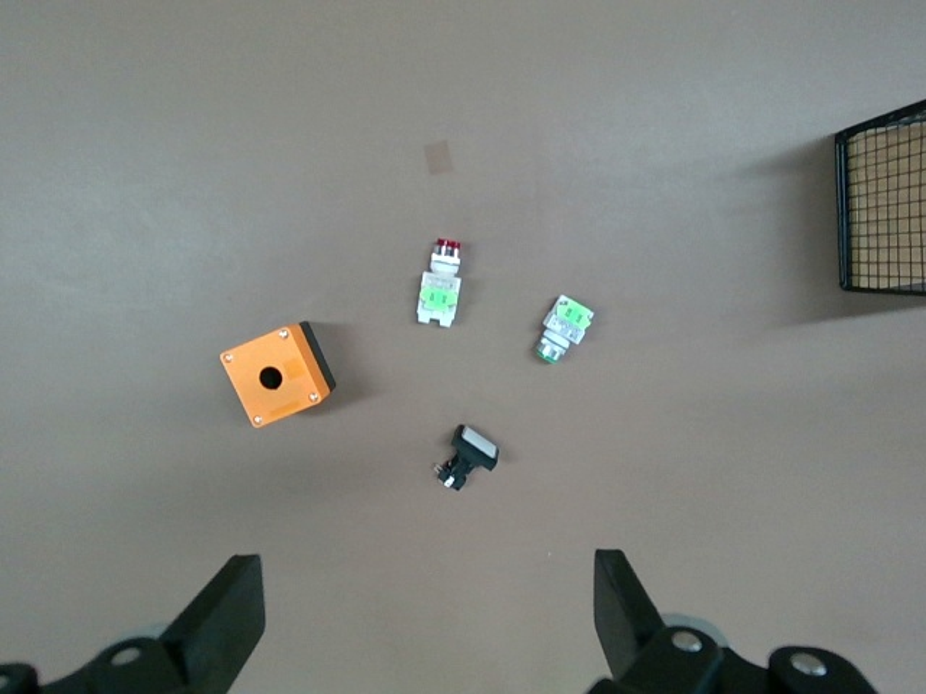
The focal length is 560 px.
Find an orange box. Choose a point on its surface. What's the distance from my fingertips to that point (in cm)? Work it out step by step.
Where the fingertips would meet: pixel (432, 565), depth ≈ 16.4 cm
Orange box: pixel (281, 376), depth ≈ 52.9 cm
Ahead = object depth - fingertip depth = 52.9 - 16.4 = 36.5 cm
Right of the fingertips ≈ -16.6 cm
Down from the fingertips ≈ -4.0 cm
Distance = √(ahead² + right² + down²) = √(36.5² + (-16.6)² + (-4.0)²) = 40.3 cm
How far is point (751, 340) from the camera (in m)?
0.576
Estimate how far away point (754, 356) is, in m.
0.578
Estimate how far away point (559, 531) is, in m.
0.609
